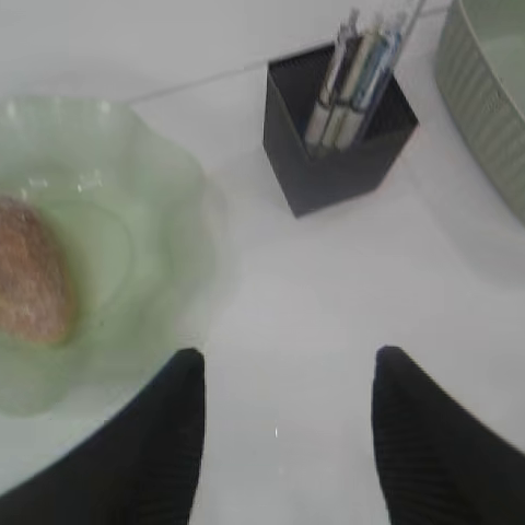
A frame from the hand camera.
[INFO] the grey pen @ 348,30 along-axis distance ahead of gripper: 10.1 in
[INFO] fingertip plane to the pen holder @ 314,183: 9.5 in
[INFO] jaw alignment to the grey pen @ 348,30: 1.5 in right, then 3.0 in up
[INFO] the pen holder L-R distance from jaws: 0.7 in right
